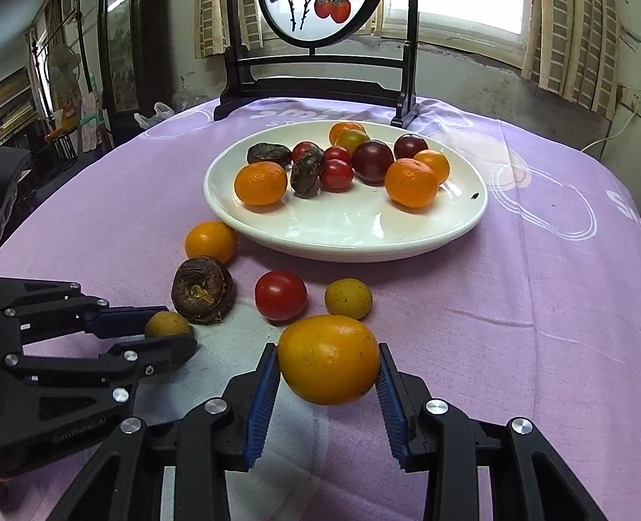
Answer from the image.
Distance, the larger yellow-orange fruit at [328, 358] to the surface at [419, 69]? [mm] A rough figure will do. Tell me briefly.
Roughly 1094 mm.
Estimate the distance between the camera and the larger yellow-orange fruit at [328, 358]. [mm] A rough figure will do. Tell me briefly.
That's 94 mm.
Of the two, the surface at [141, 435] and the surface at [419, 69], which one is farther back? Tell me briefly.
The surface at [419, 69] is the farther one.
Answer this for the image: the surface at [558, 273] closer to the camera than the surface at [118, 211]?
Yes
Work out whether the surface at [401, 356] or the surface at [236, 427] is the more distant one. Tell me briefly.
Probably the surface at [401, 356].
